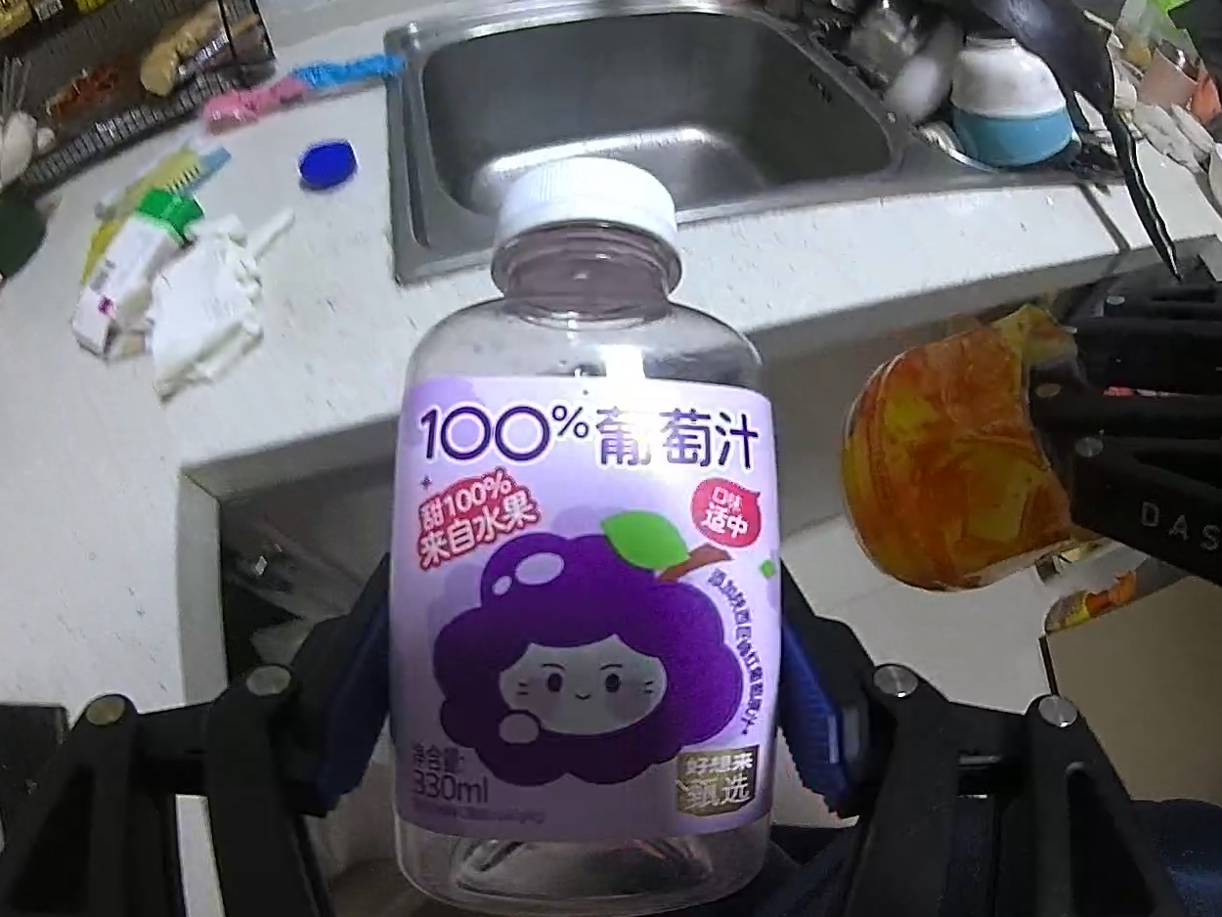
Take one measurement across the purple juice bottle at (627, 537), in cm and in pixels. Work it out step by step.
Physical size ≈ 6.0 cm
Endpoints: (394, 537), (777, 537)
Apparent size = 777 - 394 = 383 px
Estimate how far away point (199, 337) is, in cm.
30.2
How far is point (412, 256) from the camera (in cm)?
34.4
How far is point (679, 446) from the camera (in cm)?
8.7
